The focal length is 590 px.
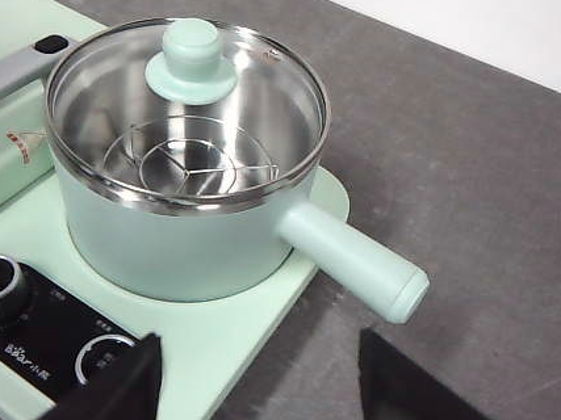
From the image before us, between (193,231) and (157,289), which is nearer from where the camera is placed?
(193,231)

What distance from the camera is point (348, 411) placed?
1.213ft

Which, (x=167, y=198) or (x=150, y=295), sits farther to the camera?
(x=150, y=295)

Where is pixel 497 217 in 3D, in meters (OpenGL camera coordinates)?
(0.180, -0.006, -0.502)

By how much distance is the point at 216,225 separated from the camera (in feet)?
0.973

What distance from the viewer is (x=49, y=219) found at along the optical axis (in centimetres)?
36.7

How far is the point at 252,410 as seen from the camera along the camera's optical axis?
1.184 feet

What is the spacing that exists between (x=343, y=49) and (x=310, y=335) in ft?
1.167

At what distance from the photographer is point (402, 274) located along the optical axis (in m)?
0.299

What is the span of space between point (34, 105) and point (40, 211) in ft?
0.221

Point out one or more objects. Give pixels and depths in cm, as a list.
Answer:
- steel rack [191, 160]: 37.3 cm
- side handle [352, 259]: 30.9 cm

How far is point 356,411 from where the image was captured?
0.371 m

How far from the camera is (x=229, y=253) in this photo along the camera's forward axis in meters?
0.318

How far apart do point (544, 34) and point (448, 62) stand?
0.095m

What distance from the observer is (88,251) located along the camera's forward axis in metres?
0.337

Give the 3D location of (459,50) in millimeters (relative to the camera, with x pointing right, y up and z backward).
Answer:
(199, 179, -672)

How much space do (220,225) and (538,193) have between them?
346mm

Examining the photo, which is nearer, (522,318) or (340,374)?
(340,374)
